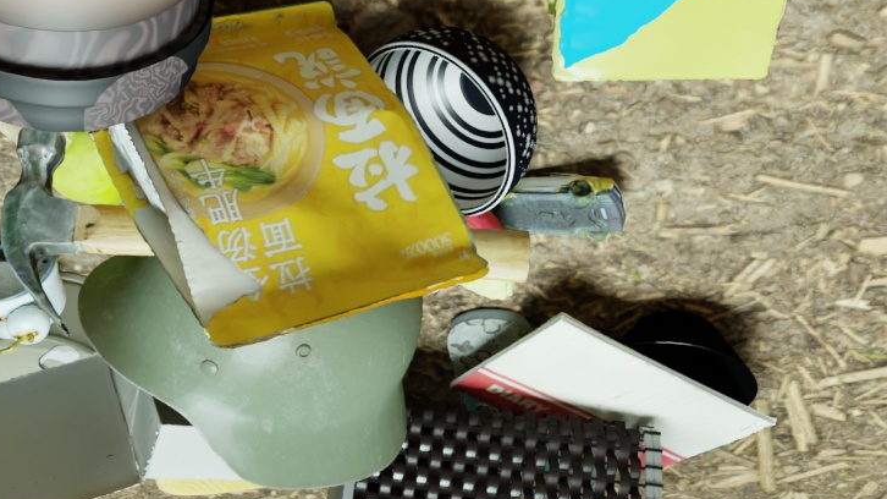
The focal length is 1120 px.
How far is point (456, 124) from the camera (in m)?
0.670
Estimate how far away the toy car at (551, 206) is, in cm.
79.3
